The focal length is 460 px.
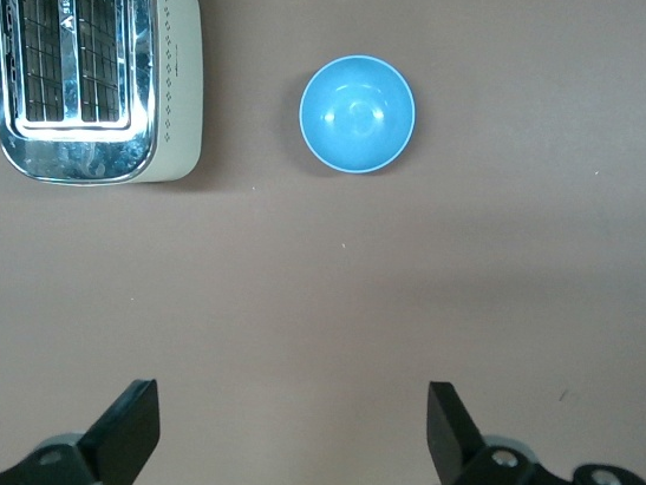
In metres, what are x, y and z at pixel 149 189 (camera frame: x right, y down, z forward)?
(-0.229, -0.070, 0.600)

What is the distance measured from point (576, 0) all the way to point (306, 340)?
0.552m

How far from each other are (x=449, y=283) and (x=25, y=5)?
0.559 meters

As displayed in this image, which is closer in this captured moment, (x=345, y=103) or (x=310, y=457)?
(x=345, y=103)

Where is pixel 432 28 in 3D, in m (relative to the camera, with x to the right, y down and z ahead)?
(0.137, -0.267, 0.566)

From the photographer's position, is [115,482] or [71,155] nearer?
[115,482]

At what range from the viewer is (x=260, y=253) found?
2.001ft

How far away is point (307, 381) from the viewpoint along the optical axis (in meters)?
0.634

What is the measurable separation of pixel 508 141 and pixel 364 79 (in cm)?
20.2

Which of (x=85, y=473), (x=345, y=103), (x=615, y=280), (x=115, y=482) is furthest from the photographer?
(x=615, y=280)

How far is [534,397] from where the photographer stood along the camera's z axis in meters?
0.633

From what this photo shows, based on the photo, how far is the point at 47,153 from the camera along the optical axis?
42.5cm

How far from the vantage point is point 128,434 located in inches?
5.06

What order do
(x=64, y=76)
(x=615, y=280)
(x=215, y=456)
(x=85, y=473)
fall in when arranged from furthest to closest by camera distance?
(x=215, y=456) → (x=615, y=280) → (x=64, y=76) → (x=85, y=473)

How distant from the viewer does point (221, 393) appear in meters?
0.639

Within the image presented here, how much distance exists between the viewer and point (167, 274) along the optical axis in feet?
2.019

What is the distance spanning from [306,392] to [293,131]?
355 mm

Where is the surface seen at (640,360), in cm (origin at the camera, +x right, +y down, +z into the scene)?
(43.4, 16.1, 62.3)

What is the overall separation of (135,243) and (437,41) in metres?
0.471

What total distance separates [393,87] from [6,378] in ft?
2.160

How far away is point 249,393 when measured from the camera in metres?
0.638

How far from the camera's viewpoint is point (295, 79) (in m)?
0.579
